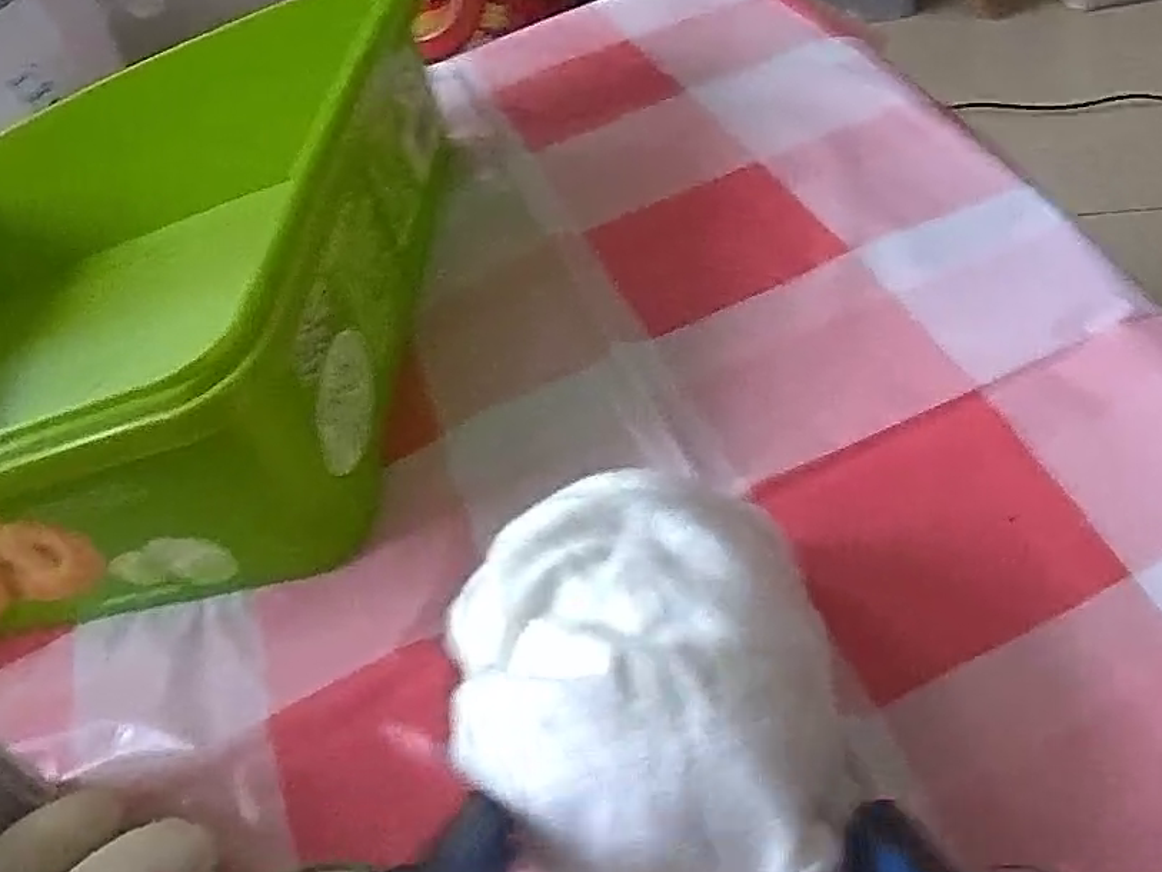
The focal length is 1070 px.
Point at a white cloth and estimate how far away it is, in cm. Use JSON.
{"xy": [638, 642], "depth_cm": 14.1}
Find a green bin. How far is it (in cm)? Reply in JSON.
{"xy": [130, 339], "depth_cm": 31.5}
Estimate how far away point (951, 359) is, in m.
0.22
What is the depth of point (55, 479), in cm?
18.8
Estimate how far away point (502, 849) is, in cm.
13.2
